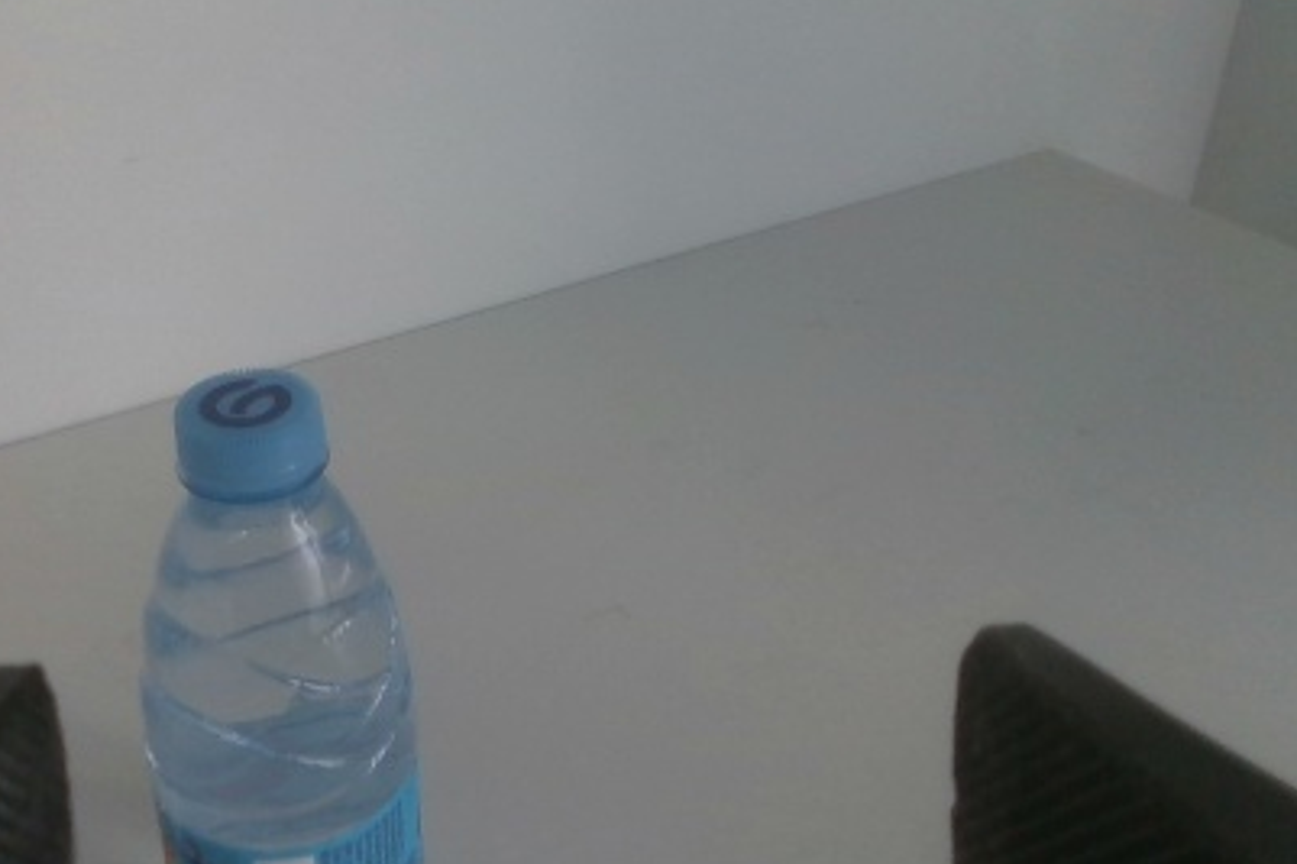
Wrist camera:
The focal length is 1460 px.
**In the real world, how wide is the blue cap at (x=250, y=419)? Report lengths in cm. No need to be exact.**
3

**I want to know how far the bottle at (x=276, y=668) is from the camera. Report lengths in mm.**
323

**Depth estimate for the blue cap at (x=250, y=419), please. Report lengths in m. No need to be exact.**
0.31

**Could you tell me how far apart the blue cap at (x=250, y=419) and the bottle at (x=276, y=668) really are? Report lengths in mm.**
56

